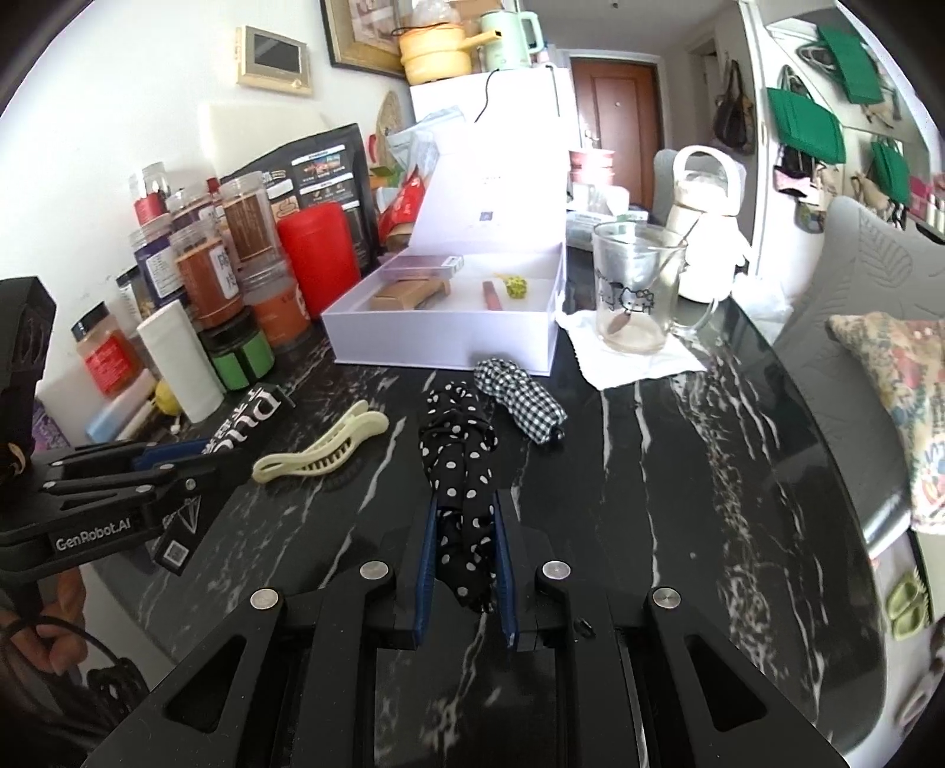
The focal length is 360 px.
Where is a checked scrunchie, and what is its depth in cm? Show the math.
Position in the image: (520, 396)
Edges: (508, 412), (537, 382)
Span in the image = sqrt((537 - 508)^2 + (412 - 382)^2) = 42 px
Physical span: about 3.0 cm
Distance from the camera = focal length * physical span / span in the image = 360 * 3.0 / 42 = 25.7 cm
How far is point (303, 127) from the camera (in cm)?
56.1
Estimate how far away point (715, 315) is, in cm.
35.3
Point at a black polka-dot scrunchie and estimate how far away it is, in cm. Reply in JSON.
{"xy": [461, 449], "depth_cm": 12.6}
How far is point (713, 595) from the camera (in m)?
0.140
